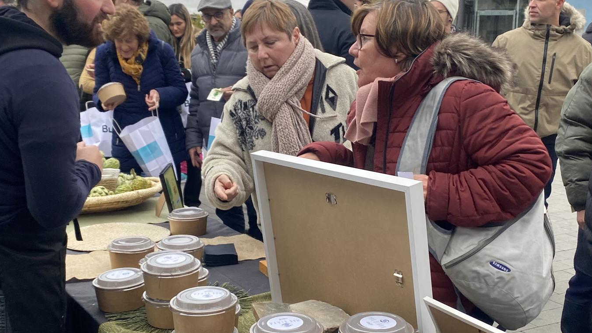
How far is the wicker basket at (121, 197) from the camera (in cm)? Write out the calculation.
Edge pixels: (81, 211), (160, 184)
True span ≈ 41.8 cm
Span in the image = √((160 - 81)² + (211 - 184)²) = 83 px
Focal length ≈ 650 px
Depth = focal length × true span / span in the image = 650 × 41.8 / 83 = 327.3 cm
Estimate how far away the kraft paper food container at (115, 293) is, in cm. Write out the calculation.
Edge pixels: (92, 284), (144, 284)
True span ≈ 15.8 cm
Span in the image = 144 - 92 = 52 px
Depth = focal length × true span / span in the image = 650 × 15.8 / 52 = 197.5 cm
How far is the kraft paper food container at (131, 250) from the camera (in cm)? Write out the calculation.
Edge pixels: (108, 251), (154, 248)
True span ≈ 15.9 cm
Span in the image = √((154 - 108)² + (251 - 248)²) = 46 px
Depth = focal length × true span / span in the image = 650 × 15.9 / 46 = 224.7 cm
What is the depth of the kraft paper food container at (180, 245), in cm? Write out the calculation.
Edge pixels: (156, 243), (202, 256)
True span ≈ 16.0 cm
Span in the image = √((202 - 156)² + (256 - 243)²) = 48 px
Depth = focal length × true span / span in the image = 650 × 16.0 / 48 = 216.7 cm
